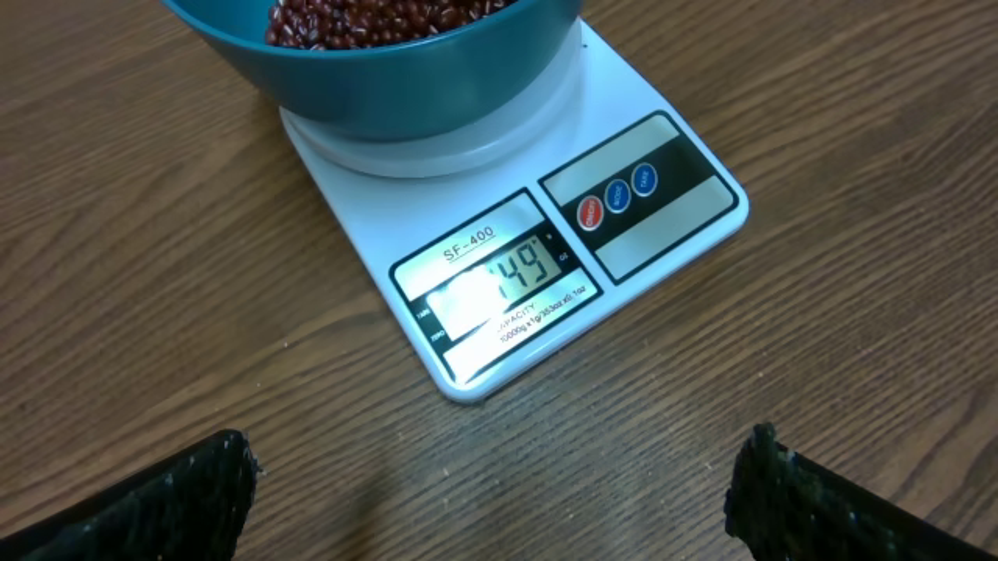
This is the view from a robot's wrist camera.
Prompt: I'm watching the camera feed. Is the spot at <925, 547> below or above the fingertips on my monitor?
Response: below

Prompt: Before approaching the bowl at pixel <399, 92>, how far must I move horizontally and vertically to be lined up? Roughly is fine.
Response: 0.03 metres to the left and 0.06 metres up

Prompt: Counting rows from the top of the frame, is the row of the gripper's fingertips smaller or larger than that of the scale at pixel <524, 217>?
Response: larger

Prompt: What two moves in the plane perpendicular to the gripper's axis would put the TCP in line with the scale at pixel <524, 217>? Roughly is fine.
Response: 0.01 metres to the right and 0.00 metres up

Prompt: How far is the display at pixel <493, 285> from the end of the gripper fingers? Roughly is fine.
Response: 0.11 metres

